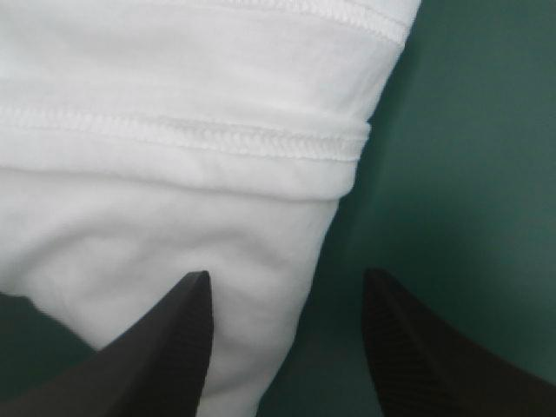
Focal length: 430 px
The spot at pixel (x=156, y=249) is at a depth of 124 mm.
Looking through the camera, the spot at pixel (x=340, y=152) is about 121 mm away.
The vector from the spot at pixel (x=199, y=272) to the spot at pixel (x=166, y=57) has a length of 58 mm.
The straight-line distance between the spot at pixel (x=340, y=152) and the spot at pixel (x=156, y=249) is 60 mm.
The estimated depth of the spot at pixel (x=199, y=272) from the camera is 118 mm.
